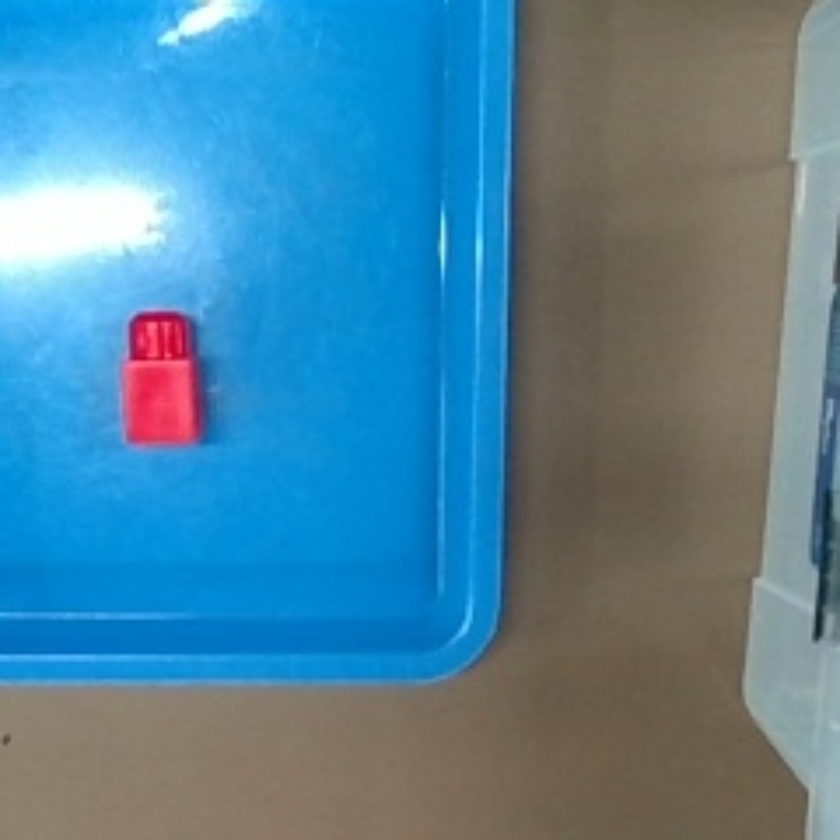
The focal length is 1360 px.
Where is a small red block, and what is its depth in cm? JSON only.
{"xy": [166, 376], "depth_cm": 59.0}
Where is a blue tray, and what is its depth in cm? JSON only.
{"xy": [12, 516], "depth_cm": 63.1}
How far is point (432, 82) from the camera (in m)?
0.60
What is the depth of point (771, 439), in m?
0.63
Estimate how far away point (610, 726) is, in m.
0.65
